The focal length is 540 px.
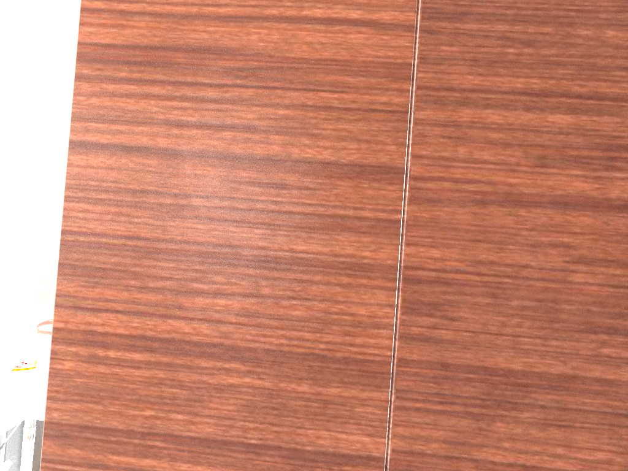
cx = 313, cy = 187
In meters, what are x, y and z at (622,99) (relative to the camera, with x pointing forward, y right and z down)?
(0.74, 0.42, -0.12)

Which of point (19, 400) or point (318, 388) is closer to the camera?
point (318, 388)

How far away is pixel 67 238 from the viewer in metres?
0.80

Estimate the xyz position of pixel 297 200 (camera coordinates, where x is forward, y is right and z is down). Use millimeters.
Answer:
(771, -23, 19)

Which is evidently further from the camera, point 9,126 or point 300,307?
point 9,126

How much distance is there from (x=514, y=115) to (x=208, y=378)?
22.3 inches

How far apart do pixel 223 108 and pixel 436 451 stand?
56 centimetres

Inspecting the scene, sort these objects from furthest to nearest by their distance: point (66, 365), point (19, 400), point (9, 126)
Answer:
point (9, 126), point (19, 400), point (66, 365)

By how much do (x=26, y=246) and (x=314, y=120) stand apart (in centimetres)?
502

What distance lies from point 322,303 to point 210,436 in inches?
9.8

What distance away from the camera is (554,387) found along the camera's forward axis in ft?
2.41

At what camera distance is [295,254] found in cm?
77

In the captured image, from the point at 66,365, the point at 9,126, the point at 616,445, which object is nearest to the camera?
the point at 616,445

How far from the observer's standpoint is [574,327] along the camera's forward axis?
2.41ft

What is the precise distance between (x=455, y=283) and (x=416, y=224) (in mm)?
96

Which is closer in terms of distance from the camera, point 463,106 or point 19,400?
point 463,106

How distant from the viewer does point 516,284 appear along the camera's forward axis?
2.44 feet

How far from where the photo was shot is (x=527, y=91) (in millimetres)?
750

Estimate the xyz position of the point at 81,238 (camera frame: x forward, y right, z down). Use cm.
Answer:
(80, -34, 8)

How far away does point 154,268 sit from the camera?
79cm

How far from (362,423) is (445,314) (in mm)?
190

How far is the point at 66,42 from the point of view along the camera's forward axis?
4032mm

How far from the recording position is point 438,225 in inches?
29.7
